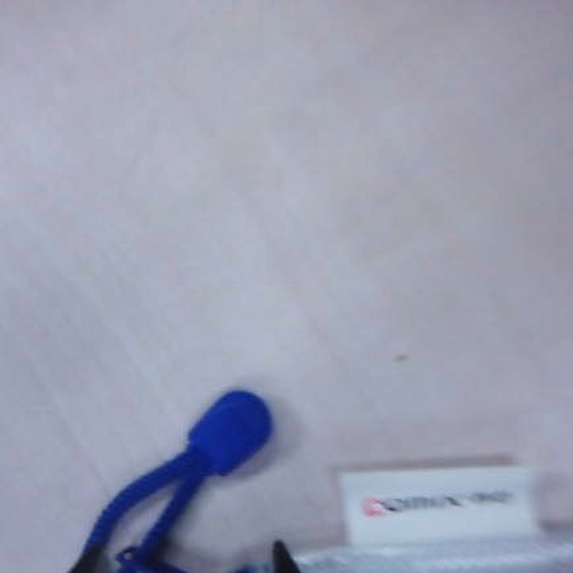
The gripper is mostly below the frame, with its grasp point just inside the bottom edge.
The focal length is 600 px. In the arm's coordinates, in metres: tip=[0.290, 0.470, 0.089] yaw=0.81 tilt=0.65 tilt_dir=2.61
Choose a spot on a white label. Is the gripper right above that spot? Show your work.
White label: at (441, 502)
Going straight down, the gripper lands at: (248, 491)
Offset right in the image ≈ 0.043 m
Offset up in the image ≈ 0.001 m
Image right, in the arm's axes = (cos(yaw), sin(yaw)) = (cos(0.81), sin(0.81)) = (0.689, 0.724)
Image up, in the arm's axes = (-sin(yaw), cos(yaw)) = (-0.724, 0.689)
Move = offset right × image right + offset up × image up = 0.043 × (0.689, 0.724) + 0.001 × (-0.724, 0.689) = (0.029, 0.032) m
Target = tip + move = (0.290, 0.470) + (0.029, 0.032) = (0.319, 0.502) m
Length of the move = √(0.029² + 0.032²) = 0.043 m
Lined up (within 0.02 m)? 0.043 ≥ 0.02, so no
